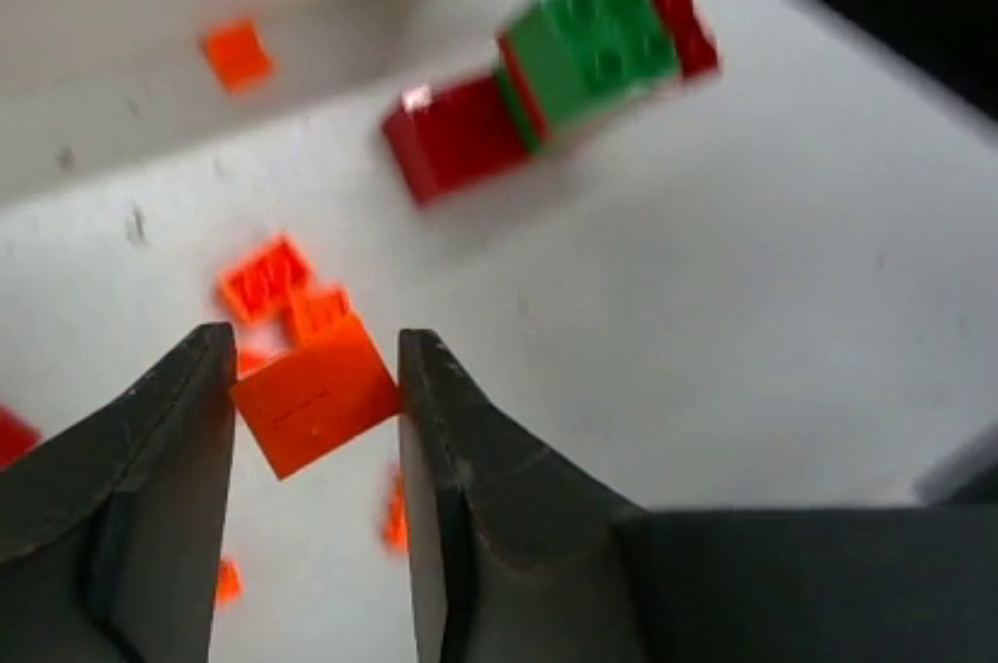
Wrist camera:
After turning the image 90 degrees counterclockwise, is the green brick at pixel x=592, y=44 above or below the orange square at pixel x=328, y=390? Answer: above
To list the orange square at pixel x=328, y=390 ahead of the green brick at pixel x=592, y=44 when naming things across the image from one edge to the other, which edge, left or right, do you begin at? Answer: left
